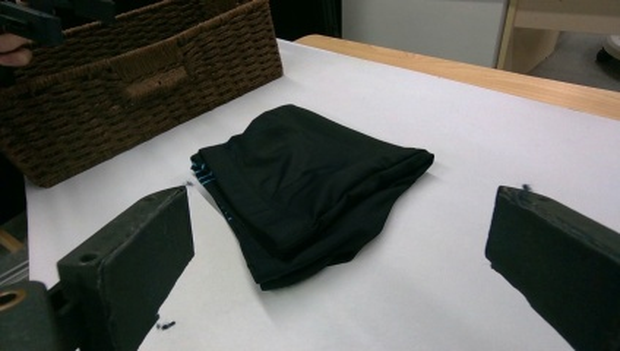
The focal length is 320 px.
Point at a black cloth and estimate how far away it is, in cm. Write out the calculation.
Position in the image: (304, 180)
Edge pixels: (232, 228), (385, 142)
Size in the image = √((385 − 232)² + (228 − 142)²) = 176 px
Real size ≈ 16.7 cm
Depth = focal length × real size ÷ size in the image = 320 × 16.7 ÷ 176 = 30.4 cm
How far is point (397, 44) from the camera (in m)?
1.666
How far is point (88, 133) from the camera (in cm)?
38.6
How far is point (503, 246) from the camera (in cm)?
7.3
